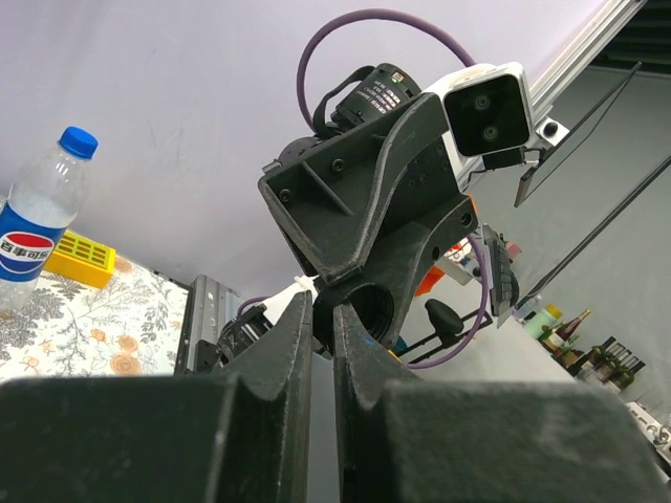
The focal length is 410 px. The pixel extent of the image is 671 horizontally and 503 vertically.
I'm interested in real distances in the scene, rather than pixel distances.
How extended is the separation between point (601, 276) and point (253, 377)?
369.5cm

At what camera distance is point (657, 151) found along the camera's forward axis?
325.1 centimetres

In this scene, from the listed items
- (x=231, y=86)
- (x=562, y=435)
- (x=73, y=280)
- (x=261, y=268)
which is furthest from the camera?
(x=261, y=268)

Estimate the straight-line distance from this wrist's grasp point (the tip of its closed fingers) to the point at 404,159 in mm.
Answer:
85

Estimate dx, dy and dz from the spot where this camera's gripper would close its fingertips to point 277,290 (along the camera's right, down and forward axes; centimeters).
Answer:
(-10.4, 5.7, 72.3)

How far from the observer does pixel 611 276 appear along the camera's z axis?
3069 millimetres

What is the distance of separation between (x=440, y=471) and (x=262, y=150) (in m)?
0.72

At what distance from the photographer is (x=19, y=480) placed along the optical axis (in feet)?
0.10

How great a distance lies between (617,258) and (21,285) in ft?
12.05

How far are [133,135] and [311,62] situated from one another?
0.31 m

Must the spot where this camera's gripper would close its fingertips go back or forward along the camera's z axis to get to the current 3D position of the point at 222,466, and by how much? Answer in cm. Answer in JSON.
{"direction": "back", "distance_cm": 11.4}

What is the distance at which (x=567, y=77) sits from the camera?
0.73m

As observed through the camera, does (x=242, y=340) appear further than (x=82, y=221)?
No

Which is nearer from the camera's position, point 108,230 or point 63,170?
point 63,170

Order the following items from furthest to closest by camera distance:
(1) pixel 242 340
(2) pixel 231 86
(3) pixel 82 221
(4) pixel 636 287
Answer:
(4) pixel 636 287 → (3) pixel 82 221 → (2) pixel 231 86 → (1) pixel 242 340

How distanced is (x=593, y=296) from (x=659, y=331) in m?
0.46

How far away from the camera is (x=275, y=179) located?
0.19 meters

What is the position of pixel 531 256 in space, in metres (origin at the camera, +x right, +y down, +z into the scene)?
(1.736, 0.008, 3.485)

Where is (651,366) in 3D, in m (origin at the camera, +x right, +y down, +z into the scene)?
(2.151, 0.736, 2.693)

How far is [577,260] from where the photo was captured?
3261 mm

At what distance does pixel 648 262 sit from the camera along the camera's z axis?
116.75 inches

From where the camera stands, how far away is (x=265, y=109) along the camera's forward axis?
683 mm

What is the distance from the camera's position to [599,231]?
3.20 m

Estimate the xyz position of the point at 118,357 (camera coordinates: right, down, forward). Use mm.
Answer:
(-268, 132, 525)

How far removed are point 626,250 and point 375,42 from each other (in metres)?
3.28

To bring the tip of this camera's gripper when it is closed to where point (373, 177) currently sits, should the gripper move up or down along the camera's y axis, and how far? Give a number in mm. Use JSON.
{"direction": "up", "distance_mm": 51}

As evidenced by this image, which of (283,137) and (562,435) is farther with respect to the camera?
(283,137)
